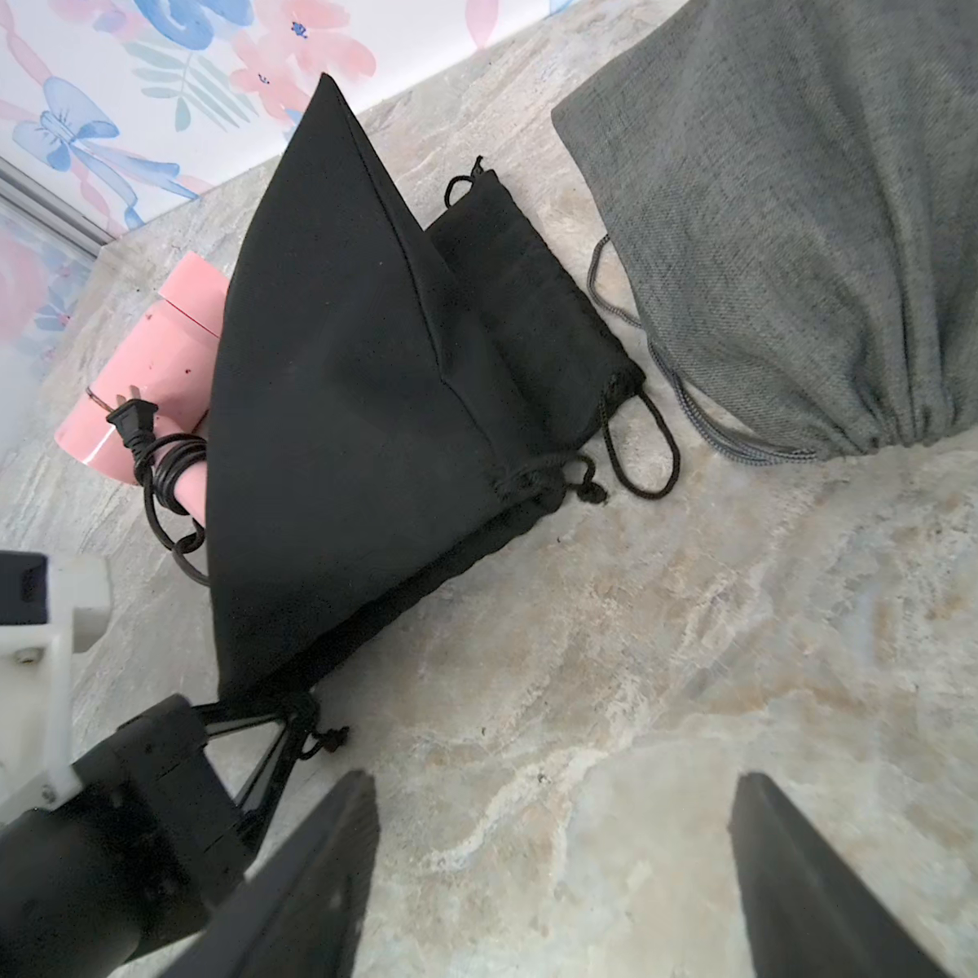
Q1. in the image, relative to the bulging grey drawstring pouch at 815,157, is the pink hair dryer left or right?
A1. left

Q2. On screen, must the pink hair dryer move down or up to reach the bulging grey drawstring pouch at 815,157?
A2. up

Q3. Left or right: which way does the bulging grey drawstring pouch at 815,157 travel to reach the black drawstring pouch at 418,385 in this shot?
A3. left

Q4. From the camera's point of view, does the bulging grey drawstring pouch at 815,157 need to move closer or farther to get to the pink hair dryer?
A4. farther

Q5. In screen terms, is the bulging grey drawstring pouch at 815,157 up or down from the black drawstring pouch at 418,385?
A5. up

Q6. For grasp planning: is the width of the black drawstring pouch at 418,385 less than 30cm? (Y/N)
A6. Y

